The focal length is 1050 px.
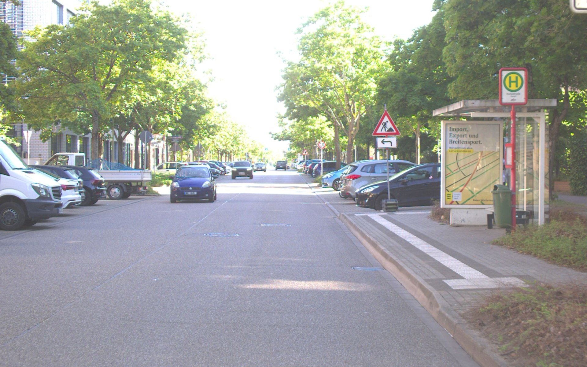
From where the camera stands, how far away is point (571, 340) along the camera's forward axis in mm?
7342

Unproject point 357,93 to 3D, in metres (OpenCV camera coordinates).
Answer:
(4.34, -5.61, 68.86)

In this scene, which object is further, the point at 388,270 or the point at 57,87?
the point at 57,87

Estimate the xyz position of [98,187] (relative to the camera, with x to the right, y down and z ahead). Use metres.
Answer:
(-7.02, 0.30, 38.09)

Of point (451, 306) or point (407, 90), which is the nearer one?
point (451, 306)

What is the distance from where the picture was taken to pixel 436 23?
43086 millimetres

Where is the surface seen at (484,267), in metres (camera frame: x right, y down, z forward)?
(2.60, 1.18, 14.13)

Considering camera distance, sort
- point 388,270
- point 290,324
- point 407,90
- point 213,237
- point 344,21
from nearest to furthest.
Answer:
point 290,324, point 388,270, point 213,237, point 407,90, point 344,21

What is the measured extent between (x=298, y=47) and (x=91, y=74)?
62.3ft

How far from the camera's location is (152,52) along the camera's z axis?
51831 millimetres

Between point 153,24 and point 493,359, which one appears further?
point 153,24

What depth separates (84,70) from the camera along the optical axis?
5034 centimetres

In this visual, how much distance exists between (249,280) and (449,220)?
37.6 ft

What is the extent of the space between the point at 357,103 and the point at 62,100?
21.8 meters

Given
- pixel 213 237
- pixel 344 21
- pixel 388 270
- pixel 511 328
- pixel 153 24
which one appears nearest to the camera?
pixel 511 328

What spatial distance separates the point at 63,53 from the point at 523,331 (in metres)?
44.0

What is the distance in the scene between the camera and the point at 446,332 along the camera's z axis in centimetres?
1003

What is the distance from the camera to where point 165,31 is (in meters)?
51.1

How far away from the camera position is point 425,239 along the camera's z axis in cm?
1922

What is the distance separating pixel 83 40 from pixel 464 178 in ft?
97.3

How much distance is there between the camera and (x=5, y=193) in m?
24.5

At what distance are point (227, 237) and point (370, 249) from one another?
3462 millimetres

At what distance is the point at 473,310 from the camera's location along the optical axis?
10511mm
